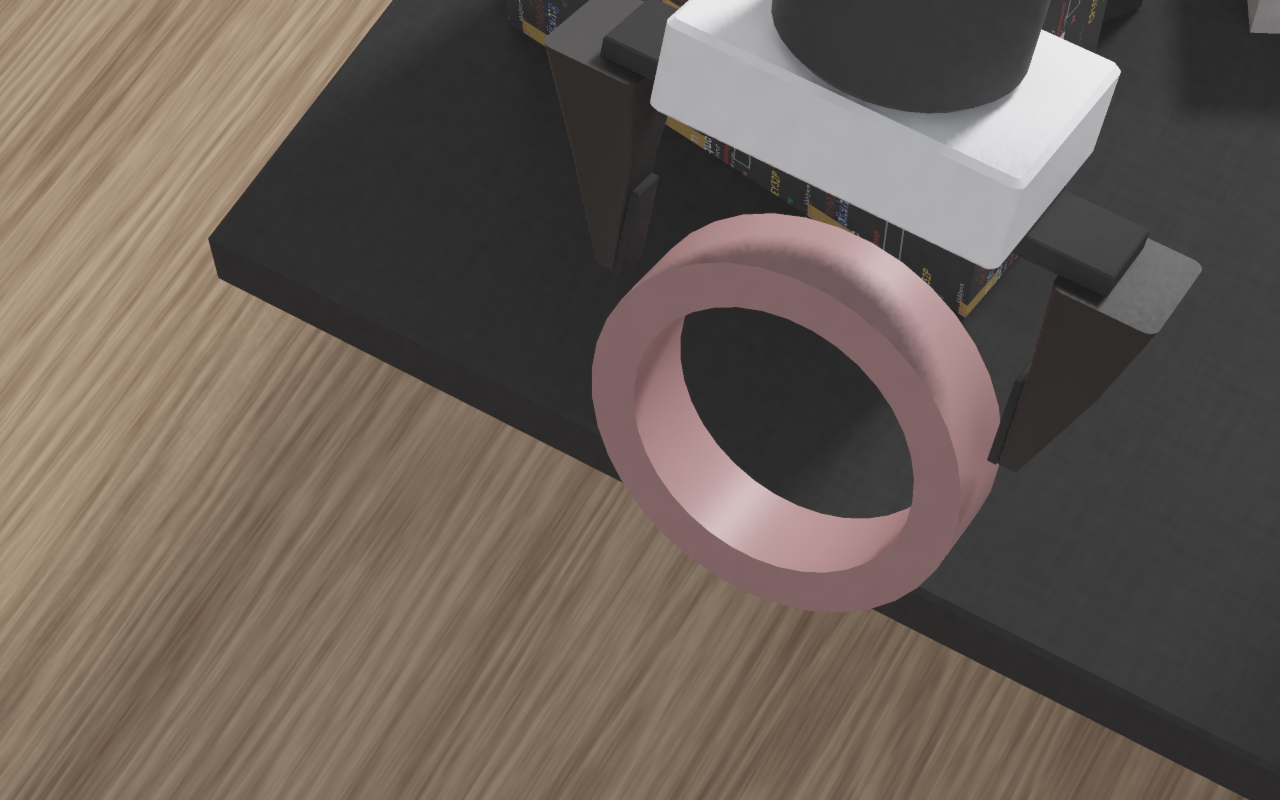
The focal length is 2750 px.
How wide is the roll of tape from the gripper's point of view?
About 9.8 cm.
